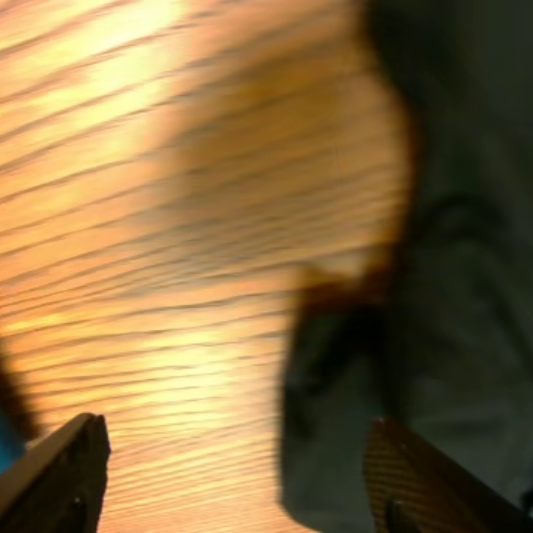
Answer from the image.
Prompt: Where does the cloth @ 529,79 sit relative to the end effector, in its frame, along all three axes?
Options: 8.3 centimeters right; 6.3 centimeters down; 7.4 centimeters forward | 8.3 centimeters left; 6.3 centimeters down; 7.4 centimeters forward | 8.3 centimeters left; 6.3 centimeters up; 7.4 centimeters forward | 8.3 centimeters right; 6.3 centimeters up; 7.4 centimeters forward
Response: 8.3 centimeters right; 6.3 centimeters up; 7.4 centimeters forward

